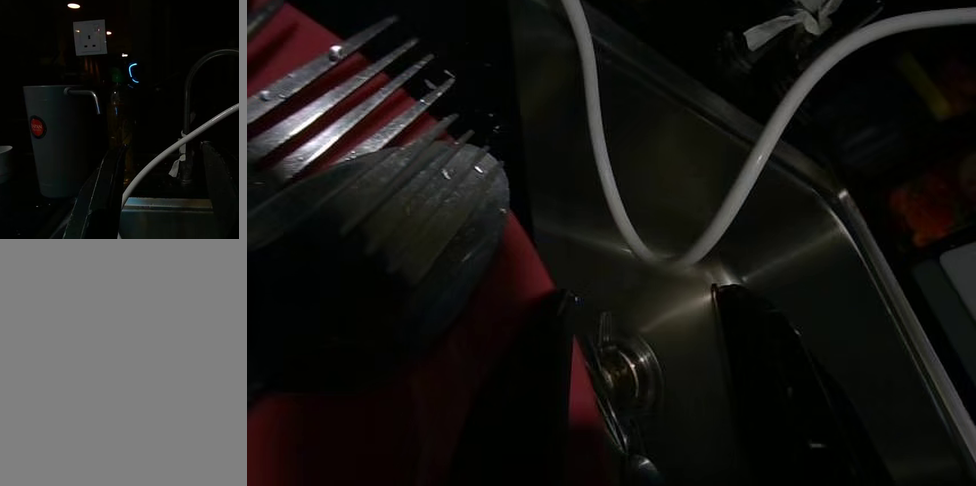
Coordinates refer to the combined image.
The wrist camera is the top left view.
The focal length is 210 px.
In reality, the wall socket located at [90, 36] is 3 in wide.
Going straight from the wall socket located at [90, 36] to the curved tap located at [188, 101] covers 12 in.
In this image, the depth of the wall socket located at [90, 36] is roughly 20 in.
